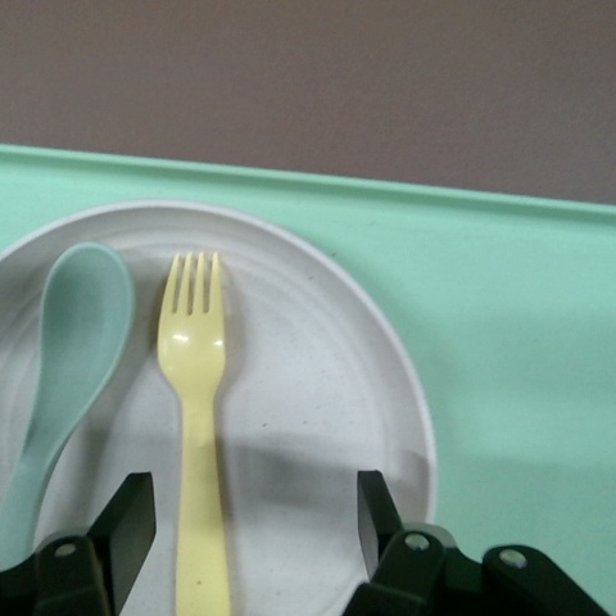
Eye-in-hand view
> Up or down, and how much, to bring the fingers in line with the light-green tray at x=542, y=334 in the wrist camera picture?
up: 4.6 cm
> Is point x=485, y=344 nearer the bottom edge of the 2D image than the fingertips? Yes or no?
no
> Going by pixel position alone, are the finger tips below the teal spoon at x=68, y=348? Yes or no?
yes
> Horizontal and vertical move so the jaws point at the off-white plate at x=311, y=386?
right: 2.0 cm / up: 2.5 cm
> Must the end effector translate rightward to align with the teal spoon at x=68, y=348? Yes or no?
no
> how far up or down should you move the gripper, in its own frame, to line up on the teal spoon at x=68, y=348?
up: 4.2 cm
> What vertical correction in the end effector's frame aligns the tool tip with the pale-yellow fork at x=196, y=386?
up: 2.6 cm
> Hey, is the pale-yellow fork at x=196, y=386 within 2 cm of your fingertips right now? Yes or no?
no
